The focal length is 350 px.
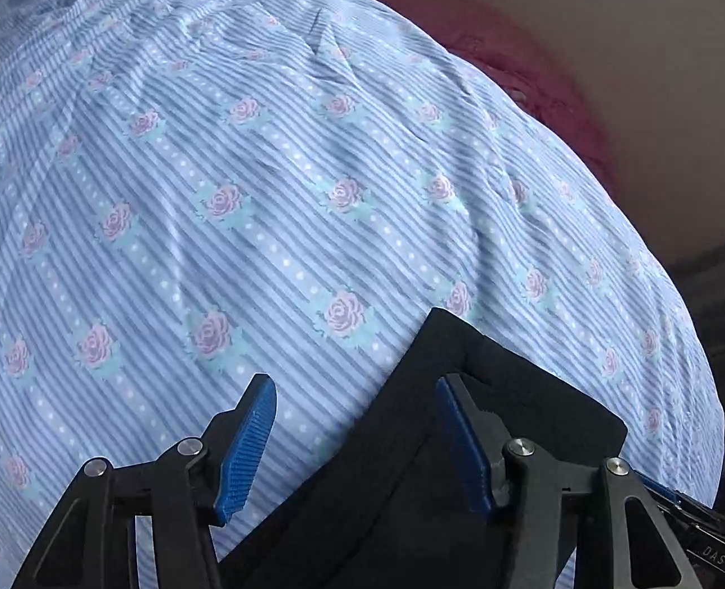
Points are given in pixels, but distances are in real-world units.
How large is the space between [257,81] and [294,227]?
0.405 ft

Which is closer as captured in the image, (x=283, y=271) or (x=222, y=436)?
(x=222, y=436)

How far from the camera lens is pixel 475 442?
3.10 inches

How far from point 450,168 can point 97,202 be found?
0.733 ft

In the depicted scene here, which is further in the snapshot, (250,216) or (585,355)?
(585,355)

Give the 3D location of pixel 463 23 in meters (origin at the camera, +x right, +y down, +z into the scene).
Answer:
(0.280, -0.737, 0.697)

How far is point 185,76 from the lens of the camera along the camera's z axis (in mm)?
191

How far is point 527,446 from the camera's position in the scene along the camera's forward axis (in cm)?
7.3

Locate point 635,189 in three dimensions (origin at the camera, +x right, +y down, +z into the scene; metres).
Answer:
(0.875, -0.334, 0.807)

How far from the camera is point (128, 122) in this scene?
171 mm

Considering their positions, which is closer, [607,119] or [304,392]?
[304,392]

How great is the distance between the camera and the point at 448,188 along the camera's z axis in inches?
8.10

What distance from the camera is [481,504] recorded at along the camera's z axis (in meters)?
0.066

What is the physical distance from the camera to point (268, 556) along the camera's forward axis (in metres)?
0.123

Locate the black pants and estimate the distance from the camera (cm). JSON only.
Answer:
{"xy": [416, 518], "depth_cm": 14.3}

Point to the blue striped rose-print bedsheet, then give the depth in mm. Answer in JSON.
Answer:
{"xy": [248, 193], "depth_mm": 175}

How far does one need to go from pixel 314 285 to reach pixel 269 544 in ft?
0.428

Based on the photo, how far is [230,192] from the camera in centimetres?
17.4

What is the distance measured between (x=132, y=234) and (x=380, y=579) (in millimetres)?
223
